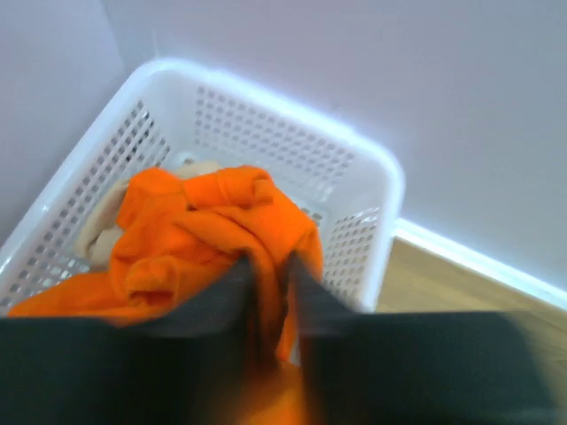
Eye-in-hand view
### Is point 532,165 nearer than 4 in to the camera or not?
no

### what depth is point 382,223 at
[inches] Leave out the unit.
12.1

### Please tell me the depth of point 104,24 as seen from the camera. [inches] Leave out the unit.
11.8

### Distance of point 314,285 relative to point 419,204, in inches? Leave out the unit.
12.6

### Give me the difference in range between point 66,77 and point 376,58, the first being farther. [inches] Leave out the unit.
1.5

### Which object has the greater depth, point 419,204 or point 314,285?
point 419,204

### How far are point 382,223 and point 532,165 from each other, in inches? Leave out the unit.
5.0

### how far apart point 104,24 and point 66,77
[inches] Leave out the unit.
2.4

